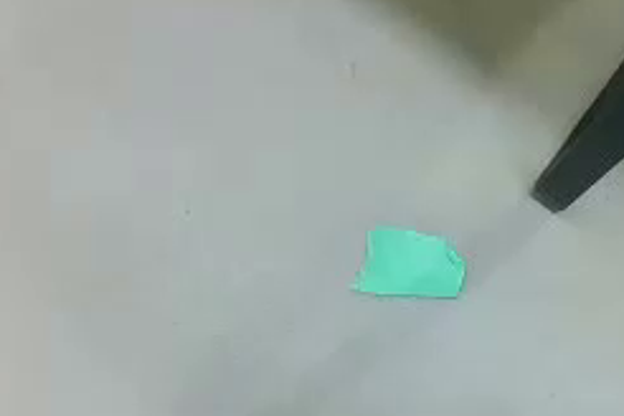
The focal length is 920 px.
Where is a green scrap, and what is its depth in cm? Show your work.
Position in the image: (409, 265)
Edge pixels: (363, 259), (464, 271)
Span in the image = sqrt((464 - 363)**2 + (271 - 259)**2) = 102 px
Physical span ~ 2.9 cm
Distance = focal length * physical span / span in the image = 920 * 2.9 / 102 = 26.2 cm
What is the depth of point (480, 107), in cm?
27.1
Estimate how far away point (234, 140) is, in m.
0.261
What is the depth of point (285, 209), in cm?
25.9
